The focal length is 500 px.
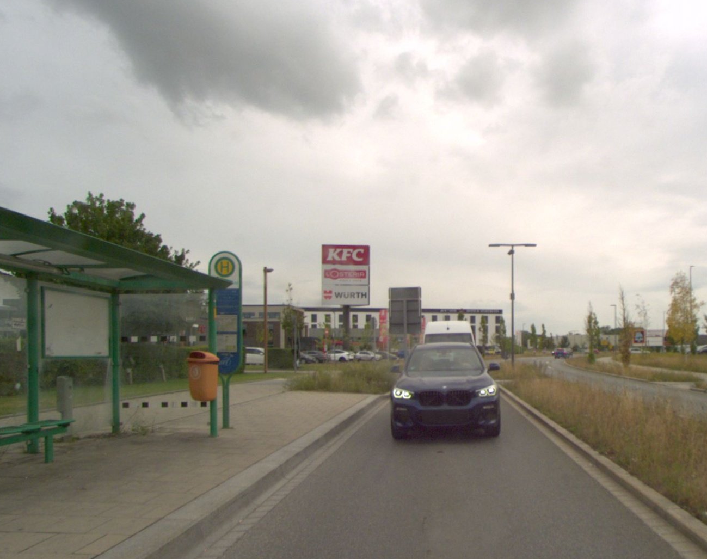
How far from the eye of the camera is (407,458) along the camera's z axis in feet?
24.0

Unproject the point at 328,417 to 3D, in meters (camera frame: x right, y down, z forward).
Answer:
(-0.46, 3.04, 10.86)

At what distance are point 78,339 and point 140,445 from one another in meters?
1.73

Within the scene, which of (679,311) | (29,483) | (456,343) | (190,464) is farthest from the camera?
(679,311)

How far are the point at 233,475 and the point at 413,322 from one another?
3184 cm

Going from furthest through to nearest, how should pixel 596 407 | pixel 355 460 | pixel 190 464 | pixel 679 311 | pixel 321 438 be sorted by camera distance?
1. pixel 679 311
2. pixel 596 407
3. pixel 321 438
4. pixel 355 460
5. pixel 190 464

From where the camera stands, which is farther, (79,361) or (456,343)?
(456,343)

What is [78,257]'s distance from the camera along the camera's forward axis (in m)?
5.21

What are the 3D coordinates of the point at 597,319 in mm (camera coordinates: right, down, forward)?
(20319, 3139, 37866)

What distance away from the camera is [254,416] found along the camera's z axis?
36.5 ft

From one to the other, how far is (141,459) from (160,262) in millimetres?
13550

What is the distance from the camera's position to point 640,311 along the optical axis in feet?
151

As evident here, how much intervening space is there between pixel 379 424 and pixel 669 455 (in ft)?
21.6

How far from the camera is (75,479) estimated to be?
6024 millimetres

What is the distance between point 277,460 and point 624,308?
27.4 metres

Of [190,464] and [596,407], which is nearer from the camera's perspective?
[190,464]

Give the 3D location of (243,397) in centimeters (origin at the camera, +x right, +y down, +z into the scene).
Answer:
(-307, 354, 1527)

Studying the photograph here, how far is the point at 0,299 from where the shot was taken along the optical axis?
663cm

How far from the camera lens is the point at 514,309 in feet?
83.5

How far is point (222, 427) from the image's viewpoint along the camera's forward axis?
9.52m

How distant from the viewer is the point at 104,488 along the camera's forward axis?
18.5 feet

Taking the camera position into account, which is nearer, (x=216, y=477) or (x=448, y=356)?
(x=216, y=477)

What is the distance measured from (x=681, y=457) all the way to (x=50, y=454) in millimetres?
8004
